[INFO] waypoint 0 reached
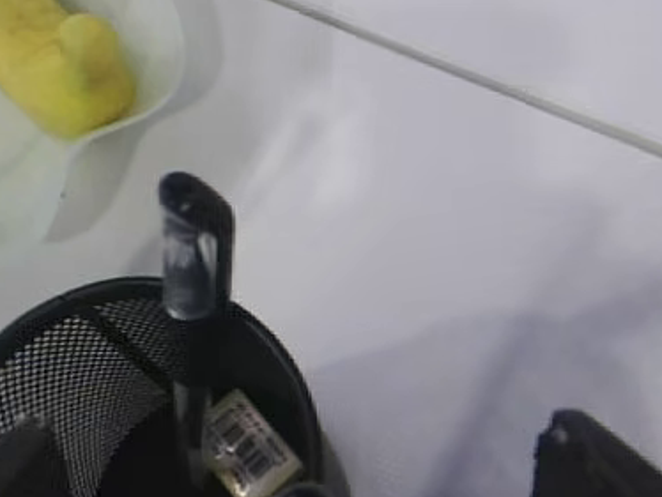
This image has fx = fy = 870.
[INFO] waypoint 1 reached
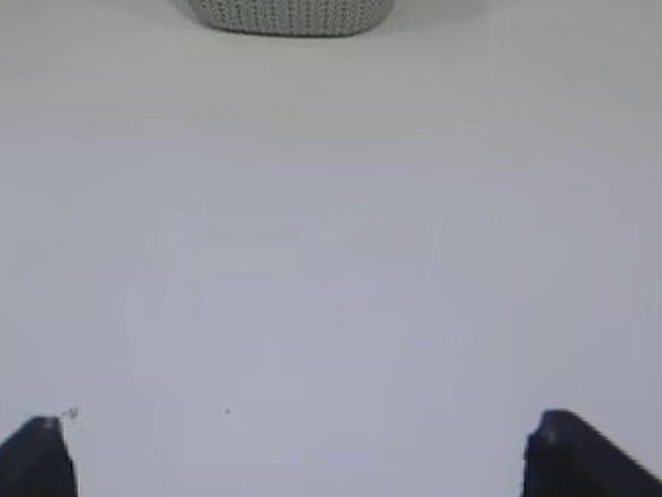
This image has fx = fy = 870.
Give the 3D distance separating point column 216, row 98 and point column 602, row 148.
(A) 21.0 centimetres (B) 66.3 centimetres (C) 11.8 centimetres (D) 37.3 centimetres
A
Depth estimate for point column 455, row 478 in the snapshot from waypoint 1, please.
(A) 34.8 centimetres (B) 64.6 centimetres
A
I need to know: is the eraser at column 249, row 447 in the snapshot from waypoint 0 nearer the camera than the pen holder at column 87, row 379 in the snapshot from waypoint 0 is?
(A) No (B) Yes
A
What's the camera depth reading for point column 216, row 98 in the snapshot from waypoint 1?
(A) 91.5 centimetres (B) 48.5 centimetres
B
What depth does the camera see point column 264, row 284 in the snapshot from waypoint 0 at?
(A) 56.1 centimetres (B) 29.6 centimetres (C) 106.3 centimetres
B
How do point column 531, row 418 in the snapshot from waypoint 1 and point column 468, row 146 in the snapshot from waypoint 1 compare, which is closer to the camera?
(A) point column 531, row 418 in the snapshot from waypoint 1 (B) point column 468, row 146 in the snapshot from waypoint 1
A
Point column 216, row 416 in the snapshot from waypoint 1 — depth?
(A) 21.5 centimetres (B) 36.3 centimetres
B
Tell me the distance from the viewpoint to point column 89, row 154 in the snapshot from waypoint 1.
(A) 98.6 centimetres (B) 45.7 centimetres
B
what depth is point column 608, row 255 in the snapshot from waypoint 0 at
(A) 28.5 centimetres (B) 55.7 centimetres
A
